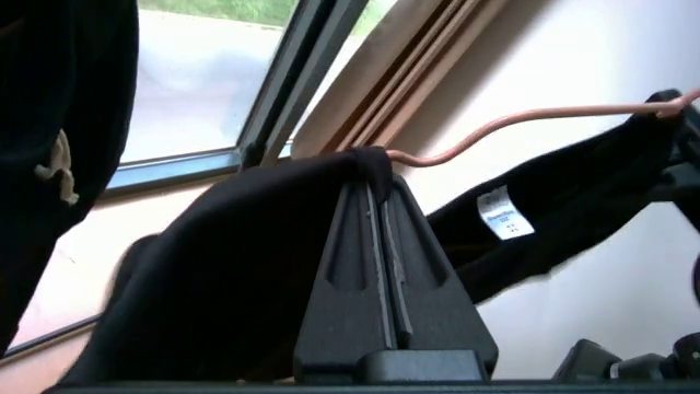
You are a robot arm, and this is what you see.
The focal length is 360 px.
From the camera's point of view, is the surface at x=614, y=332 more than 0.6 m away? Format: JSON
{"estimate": true}
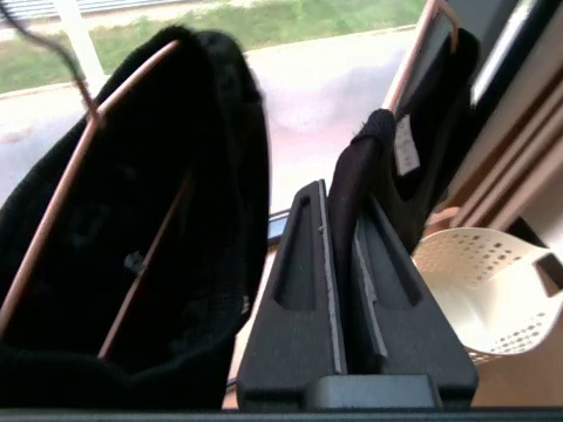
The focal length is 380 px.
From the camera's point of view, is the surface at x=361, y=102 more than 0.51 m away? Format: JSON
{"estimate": true}
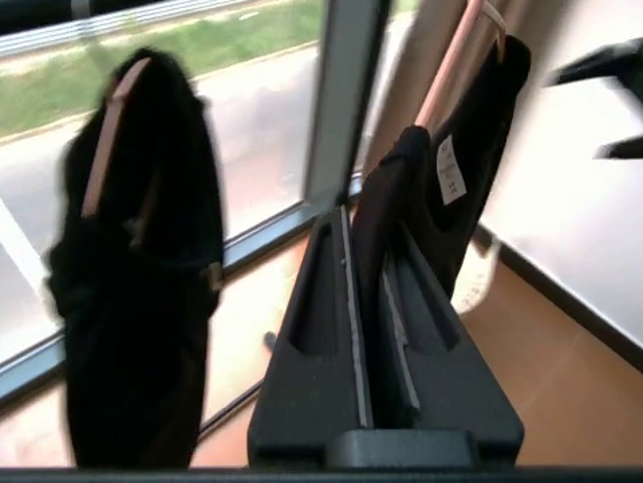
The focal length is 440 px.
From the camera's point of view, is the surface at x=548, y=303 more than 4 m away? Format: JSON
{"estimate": false}
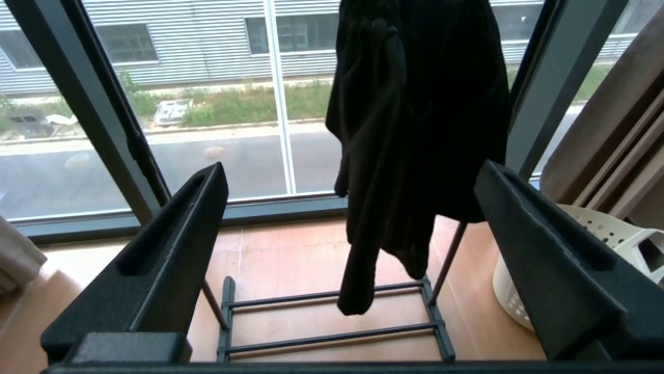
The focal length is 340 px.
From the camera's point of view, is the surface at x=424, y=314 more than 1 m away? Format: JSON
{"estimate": true}
